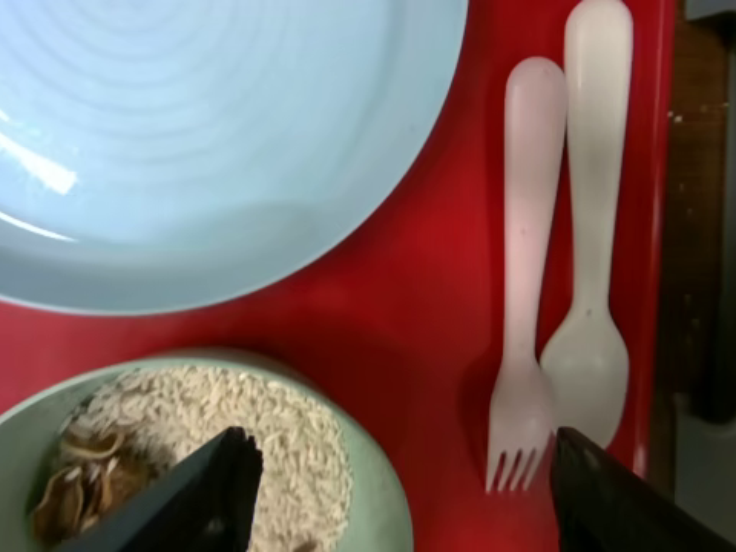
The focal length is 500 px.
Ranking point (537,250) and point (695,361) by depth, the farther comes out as point (695,361).
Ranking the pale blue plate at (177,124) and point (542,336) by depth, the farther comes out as point (542,336).
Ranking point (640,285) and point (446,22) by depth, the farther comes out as point (640,285).
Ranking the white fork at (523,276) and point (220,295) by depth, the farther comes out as the white fork at (523,276).
